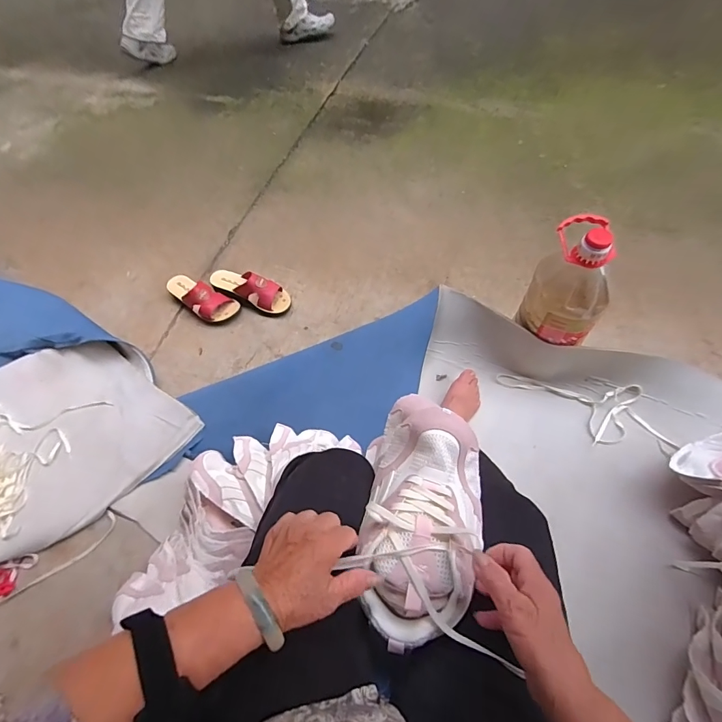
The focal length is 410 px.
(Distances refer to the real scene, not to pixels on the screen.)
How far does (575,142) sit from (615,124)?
199 mm

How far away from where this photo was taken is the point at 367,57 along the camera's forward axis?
5.764 ft

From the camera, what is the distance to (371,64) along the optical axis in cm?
172.4

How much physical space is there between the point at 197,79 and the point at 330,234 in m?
1.166

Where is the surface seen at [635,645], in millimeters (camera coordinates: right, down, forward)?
(443, 460, 656)

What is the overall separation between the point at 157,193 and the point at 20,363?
0.690 metres

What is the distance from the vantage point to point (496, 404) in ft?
3.061

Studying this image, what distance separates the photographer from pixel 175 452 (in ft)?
2.878

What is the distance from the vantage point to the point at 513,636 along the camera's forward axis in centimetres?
32.0

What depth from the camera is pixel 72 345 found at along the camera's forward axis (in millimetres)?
949

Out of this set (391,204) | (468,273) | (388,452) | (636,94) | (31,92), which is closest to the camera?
(388,452)

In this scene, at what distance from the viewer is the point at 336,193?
1.310m

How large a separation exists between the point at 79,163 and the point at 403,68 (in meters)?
1.313

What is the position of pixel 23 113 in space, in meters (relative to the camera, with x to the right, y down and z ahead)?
(-1.374, -1.005, 1.651)

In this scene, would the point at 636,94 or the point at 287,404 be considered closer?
the point at 287,404

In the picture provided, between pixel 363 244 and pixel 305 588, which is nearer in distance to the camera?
pixel 305 588

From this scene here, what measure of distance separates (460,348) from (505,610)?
68.4 centimetres

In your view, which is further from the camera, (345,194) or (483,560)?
(345,194)

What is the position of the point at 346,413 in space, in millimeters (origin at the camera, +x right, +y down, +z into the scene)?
(-33, 117, 903)

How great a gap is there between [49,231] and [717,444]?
6.095 ft

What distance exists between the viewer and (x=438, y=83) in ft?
5.241

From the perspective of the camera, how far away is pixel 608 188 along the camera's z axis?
1.265 m

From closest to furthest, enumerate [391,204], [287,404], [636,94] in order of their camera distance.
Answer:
[287,404] → [391,204] → [636,94]
